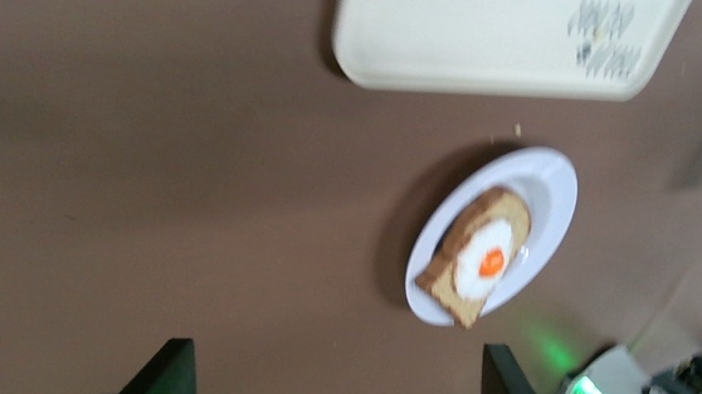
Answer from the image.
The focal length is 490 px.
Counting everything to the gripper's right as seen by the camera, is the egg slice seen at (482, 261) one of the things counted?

yes

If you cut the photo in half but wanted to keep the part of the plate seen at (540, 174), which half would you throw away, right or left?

left

